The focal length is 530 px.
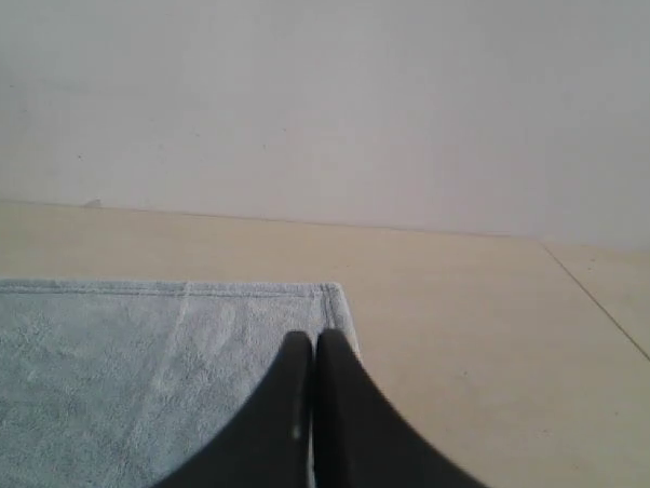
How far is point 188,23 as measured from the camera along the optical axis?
0.576 metres

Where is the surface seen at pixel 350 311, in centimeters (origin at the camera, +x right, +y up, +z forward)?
(2.5, -6.6, 52.7)

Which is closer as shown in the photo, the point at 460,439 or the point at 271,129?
the point at 460,439

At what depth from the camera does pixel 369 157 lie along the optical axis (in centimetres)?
66.3

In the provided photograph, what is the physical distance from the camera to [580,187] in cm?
69.5

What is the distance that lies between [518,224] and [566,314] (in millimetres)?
180

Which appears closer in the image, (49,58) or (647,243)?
(49,58)

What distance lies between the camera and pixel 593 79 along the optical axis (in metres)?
0.622

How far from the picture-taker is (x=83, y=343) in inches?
17.28

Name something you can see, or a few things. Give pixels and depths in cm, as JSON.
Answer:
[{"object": "towel", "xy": [117, 379], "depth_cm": 40.7}]

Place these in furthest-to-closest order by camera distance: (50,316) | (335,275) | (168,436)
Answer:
(335,275) → (50,316) → (168,436)

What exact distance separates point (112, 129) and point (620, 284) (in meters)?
0.634

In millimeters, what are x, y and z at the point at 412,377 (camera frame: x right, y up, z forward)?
(74, -111, 452)

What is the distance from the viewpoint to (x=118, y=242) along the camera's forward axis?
60.3cm

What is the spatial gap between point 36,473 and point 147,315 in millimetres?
170

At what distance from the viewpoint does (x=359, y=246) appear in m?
0.658

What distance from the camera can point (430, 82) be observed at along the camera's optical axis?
61.6cm

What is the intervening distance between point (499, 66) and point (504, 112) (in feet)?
0.187
